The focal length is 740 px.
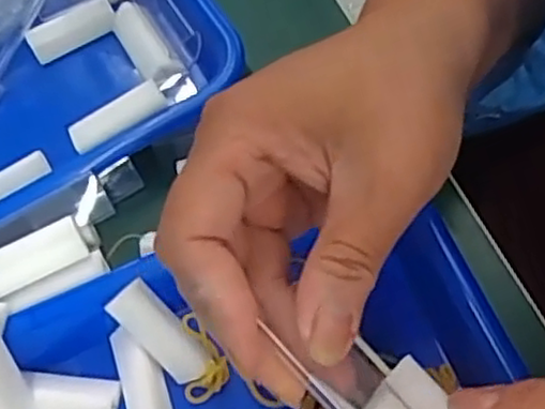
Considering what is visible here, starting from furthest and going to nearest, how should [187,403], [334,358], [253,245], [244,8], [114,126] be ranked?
[244,8] > [114,126] > [187,403] > [253,245] > [334,358]

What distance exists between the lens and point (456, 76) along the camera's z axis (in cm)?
22.4

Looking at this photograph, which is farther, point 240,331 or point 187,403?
point 187,403

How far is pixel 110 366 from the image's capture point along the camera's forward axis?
0.312m

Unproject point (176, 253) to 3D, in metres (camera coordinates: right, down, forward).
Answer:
(-0.025, 0.013, 0.197)

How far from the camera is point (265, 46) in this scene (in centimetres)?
40.8

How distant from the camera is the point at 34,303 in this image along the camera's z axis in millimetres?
307

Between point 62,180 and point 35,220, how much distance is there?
0.021m

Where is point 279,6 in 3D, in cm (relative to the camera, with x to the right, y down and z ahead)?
(0.4, -10.7, 40.2)

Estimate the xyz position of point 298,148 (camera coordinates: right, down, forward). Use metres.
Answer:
(0.007, -0.016, 0.205)

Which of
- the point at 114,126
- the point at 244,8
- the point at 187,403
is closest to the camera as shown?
the point at 187,403

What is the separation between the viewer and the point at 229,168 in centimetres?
20.1

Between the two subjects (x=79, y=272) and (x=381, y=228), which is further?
(x=79, y=272)

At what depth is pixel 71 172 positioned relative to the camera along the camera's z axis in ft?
1.077

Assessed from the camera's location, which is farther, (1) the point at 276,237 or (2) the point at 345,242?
(1) the point at 276,237

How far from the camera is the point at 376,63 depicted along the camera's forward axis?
207 millimetres

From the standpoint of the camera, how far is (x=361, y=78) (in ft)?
0.671

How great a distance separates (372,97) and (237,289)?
63 mm

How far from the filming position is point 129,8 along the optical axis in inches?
14.94

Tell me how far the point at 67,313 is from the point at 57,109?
0.133 meters

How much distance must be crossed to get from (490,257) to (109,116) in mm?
183

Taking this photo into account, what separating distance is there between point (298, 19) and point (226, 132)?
223mm

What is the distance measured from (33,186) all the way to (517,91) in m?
0.214
